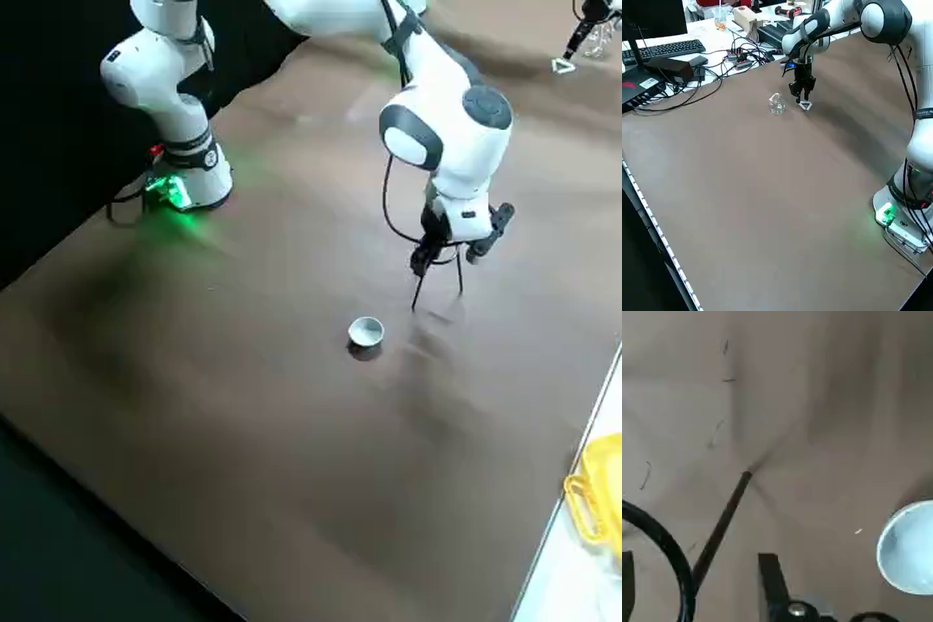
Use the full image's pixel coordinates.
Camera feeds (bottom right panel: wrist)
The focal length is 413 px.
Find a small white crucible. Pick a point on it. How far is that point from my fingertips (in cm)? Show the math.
Where the fingertips would meet: at (697, 570), depth ≈ 15.6 cm
Small white crucible: at (932, 547), depth ≈ 26.7 cm
Ahead = object depth - fingertip depth = 26.7 - 15.6 = 11.1 cm
Right of the fingertips ≈ 14.7 cm
Down from the fingertips ≈ 2.4 cm
Distance = sqrt(ahead^2 + right^2 + down^2) = sqrt(11.1^2 + 14.7^2 + 2.4^2) = 18.6 cm
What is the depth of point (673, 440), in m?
0.26
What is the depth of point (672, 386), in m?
0.25
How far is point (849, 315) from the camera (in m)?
0.23
